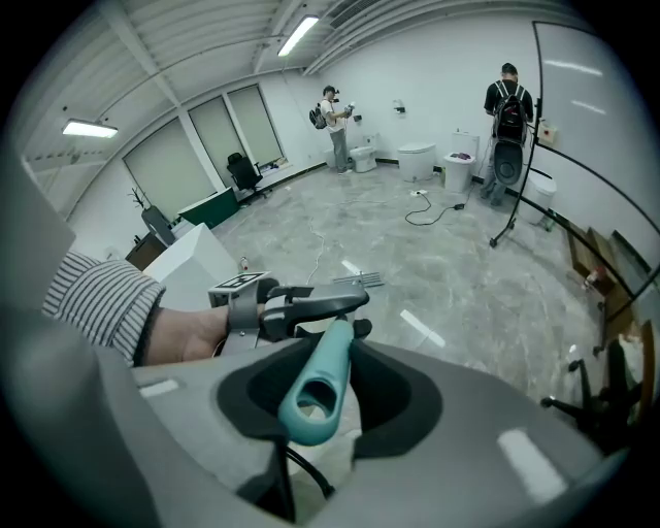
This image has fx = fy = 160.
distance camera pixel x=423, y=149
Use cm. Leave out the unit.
165.5
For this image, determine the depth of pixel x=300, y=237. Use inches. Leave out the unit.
62.6
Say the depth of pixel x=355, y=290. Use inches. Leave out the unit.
7.0
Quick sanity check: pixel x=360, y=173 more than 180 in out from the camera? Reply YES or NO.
NO
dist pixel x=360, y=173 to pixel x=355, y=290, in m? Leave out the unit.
3.100
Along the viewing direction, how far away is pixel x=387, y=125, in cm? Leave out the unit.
233.9
